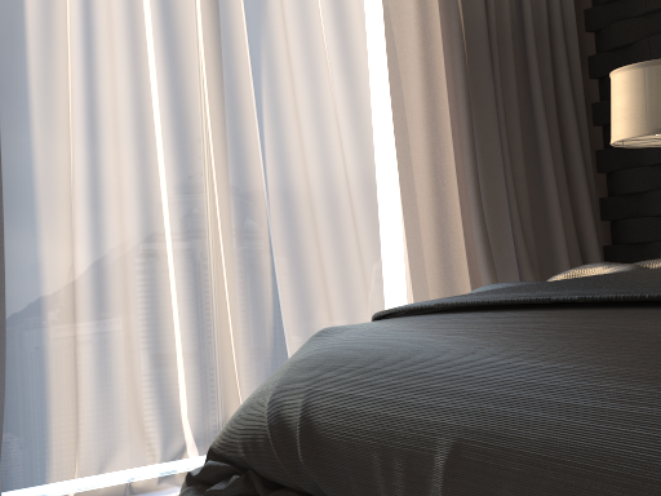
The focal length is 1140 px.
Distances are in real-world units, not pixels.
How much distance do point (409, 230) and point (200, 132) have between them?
0.92m

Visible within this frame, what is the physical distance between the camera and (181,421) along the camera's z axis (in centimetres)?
367

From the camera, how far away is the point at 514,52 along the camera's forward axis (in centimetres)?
453

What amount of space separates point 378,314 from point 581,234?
2.47m

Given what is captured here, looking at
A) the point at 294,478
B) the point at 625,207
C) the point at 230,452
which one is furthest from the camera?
the point at 625,207

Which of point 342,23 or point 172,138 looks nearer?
point 172,138

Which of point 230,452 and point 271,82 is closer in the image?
point 230,452

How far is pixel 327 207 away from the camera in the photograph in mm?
4083

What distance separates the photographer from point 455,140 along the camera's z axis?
4.37 m

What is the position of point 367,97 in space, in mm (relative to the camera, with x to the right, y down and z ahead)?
(136, -555, 4176)

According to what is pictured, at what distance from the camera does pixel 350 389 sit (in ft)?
6.07

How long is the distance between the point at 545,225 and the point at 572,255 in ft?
0.55

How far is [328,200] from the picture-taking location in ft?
13.4

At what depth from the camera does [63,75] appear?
11.6ft

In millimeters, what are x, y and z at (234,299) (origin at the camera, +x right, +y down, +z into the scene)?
(-317, 168, 3906)

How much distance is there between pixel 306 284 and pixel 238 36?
2.89 ft

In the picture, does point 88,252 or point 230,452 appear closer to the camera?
point 230,452

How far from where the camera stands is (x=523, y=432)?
1.37 m

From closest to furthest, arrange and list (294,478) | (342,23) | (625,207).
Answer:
(294,478), (342,23), (625,207)

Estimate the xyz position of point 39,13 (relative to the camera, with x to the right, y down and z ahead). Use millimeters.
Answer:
(-874, -713, 3535)

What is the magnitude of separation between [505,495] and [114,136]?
8.18 ft

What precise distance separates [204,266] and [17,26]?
0.93 metres

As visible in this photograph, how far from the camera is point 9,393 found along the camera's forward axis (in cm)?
345
